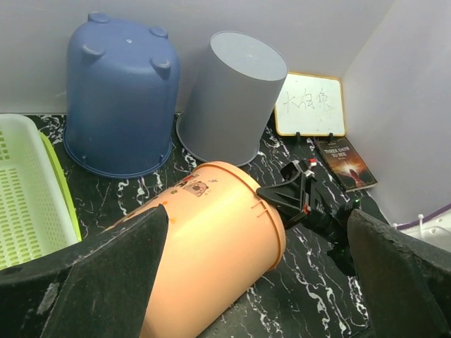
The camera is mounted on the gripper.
[request] Turning the photo upside down by flipping it top to bottom, on which side would the book appear, right or left?
[reply] right
[request] Dragging the book to the left in the image: away from the centre or toward the centre?
[reply] toward the centre
